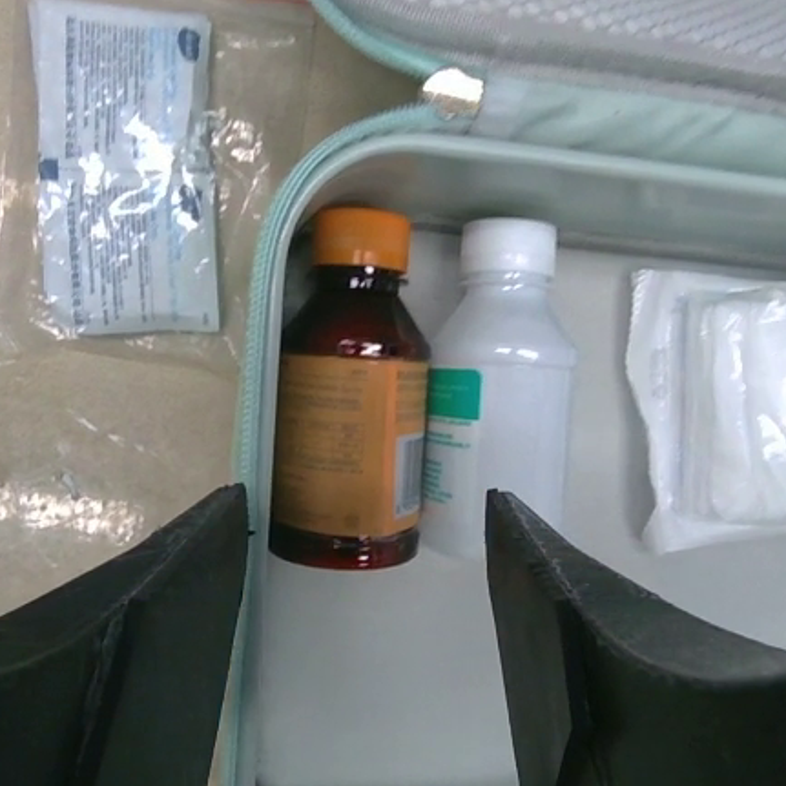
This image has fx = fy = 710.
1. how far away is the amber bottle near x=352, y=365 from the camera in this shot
19 cm.
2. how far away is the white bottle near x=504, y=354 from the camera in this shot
20 cm.
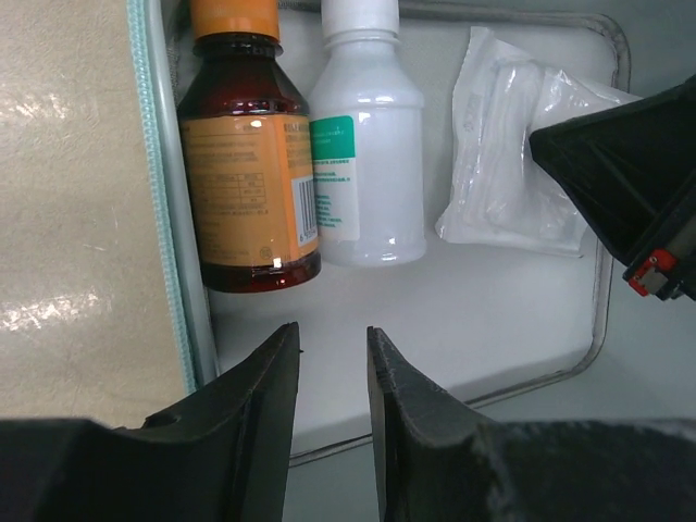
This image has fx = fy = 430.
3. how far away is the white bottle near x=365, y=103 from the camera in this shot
15 cm.
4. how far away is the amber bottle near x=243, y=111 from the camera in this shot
13 cm.
